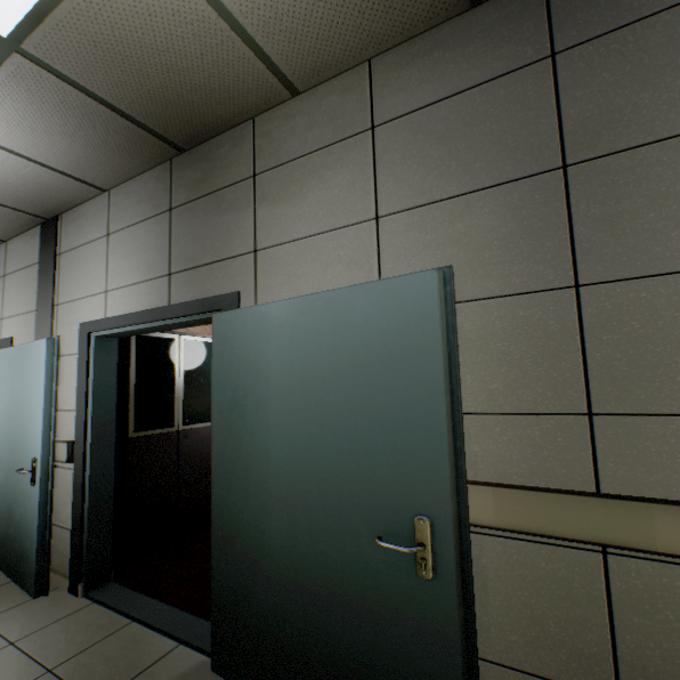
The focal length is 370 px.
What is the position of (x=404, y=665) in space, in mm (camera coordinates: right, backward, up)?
(252, -1401, -1274)

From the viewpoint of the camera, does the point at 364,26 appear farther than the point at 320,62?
No

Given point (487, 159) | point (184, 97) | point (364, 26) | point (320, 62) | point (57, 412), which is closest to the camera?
point (487, 159)

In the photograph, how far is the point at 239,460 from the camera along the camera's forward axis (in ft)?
6.63

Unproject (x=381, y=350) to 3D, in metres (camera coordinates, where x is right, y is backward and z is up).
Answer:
(0.18, -1.57, -0.05)

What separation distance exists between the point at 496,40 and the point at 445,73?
9.2 inches

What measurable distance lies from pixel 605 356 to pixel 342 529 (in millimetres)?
1273

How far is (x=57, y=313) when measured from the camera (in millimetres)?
3432

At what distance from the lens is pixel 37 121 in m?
2.32

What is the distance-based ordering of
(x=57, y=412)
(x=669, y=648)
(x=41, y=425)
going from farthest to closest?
(x=57, y=412)
(x=41, y=425)
(x=669, y=648)

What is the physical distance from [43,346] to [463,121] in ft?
11.4

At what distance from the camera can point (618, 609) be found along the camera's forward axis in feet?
4.12

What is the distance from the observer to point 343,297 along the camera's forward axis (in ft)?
5.59

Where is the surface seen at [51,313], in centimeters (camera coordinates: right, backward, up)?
(-270, -345, 24)

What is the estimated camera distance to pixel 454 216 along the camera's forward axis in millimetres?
1665

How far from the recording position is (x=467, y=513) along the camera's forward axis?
1.37 metres

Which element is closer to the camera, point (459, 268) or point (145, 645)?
point (459, 268)

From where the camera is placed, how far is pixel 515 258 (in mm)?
1523

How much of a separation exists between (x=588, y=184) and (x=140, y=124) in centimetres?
257

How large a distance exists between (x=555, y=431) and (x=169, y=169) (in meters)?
2.99

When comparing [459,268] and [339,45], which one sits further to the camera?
[339,45]

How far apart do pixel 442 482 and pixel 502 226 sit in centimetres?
108

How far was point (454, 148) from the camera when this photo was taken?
5.55ft
